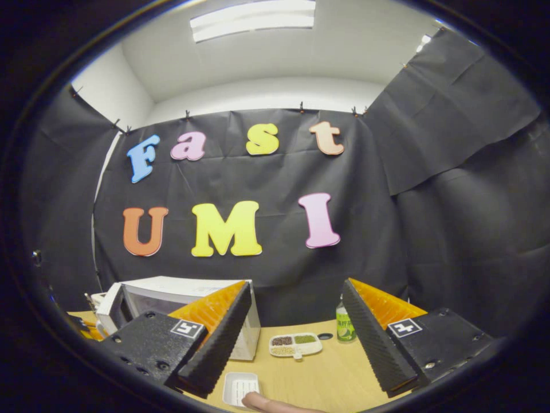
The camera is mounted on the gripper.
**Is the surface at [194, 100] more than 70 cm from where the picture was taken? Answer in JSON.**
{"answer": true}

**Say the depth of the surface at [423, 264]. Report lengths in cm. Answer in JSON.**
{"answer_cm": 58.1}

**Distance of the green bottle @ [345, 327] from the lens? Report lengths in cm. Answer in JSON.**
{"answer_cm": 39.0}

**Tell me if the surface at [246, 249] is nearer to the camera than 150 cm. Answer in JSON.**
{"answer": true}

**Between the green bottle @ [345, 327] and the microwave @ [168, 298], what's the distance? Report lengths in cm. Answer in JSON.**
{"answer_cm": 50.6}

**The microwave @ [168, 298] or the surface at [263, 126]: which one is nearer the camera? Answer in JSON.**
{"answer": "microwave @ [168, 298]"}

